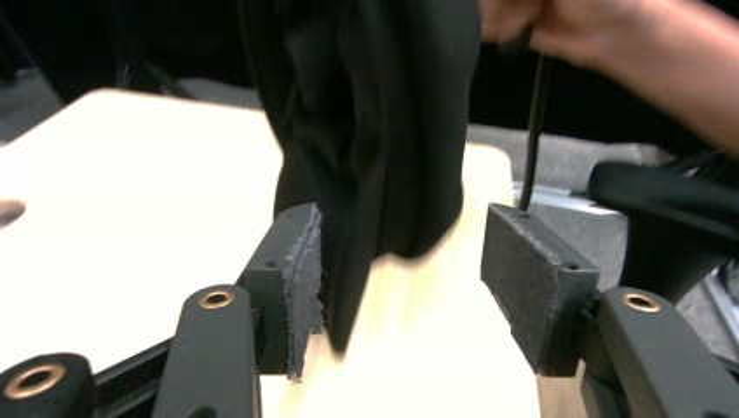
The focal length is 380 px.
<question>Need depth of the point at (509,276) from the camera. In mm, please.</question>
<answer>93</answer>
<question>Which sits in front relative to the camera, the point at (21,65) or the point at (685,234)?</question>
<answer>point at (685,234)</answer>
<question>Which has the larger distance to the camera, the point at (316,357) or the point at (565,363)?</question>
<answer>point at (316,357)</answer>
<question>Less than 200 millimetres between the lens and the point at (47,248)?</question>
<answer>No.</answer>
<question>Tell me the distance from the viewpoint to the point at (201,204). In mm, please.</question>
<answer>393</answer>
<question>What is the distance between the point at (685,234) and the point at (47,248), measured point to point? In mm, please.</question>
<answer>603</answer>
